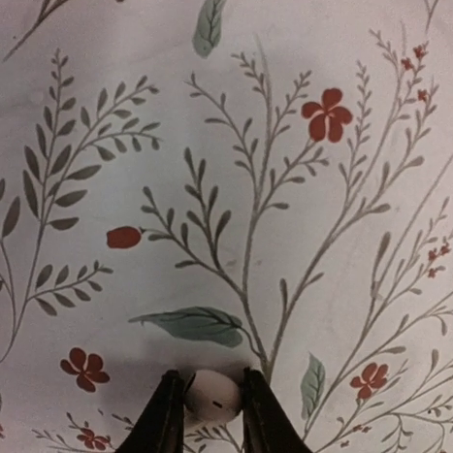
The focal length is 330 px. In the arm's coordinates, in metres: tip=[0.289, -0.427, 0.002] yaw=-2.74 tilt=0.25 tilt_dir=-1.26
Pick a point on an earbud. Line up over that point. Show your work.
Earbud: at (211, 395)
Spot straight below the gripper: (213, 383)
Gap right in the image ≈ 0.000 m
Gap up in the image ≈ 0.002 m
Image right, in the arm's axes = (cos(yaw), sin(yaw)) = (cos(-2.74), sin(-2.74)) = (-0.920, -0.391)
Image up, in the arm's axes = (-sin(yaw), cos(yaw)) = (0.391, -0.920)
Move = gap right · image right + gap up · image up = 0.000 · (-0.920, -0.391) + 0.002 · (0.391, -0.920) = (0.001, -0.002) m
Goal = tip + move = (0.289, -0.427) + (0.001, -0.002) = (0.290, -0.429) m
Distance to move = √(0.001² + (-0.002)²) = 0.002 m
Lined up to begin with (within 0.02 m)? 0.002 < 0.02, so yes
